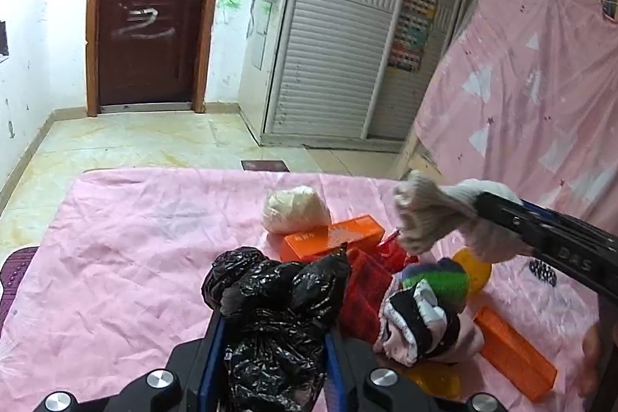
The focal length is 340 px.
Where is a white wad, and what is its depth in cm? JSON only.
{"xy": [297, 208], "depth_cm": 26.0}
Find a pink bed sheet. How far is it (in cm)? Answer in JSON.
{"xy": [103, 297], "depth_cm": 20.8}
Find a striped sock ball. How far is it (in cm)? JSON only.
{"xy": [427, 312], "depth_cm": 16.0}
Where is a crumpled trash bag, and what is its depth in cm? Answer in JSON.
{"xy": [269, 325], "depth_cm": 10.6}
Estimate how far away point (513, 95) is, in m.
1.16
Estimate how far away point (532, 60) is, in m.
1.05
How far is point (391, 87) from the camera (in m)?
2.17
